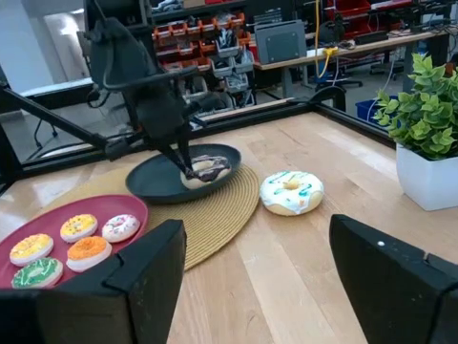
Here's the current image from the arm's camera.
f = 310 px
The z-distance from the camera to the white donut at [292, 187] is 39.7 centimeters.
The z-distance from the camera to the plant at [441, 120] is 30.8 centimeters.
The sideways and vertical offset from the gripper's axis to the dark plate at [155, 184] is 13.9 centimeters to the left and 14.9 centimeters down.
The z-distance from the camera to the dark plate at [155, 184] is 52.9 centimeters.
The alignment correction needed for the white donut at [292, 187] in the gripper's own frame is 6.9 centimeters to the right and 10.1 centimeters down.
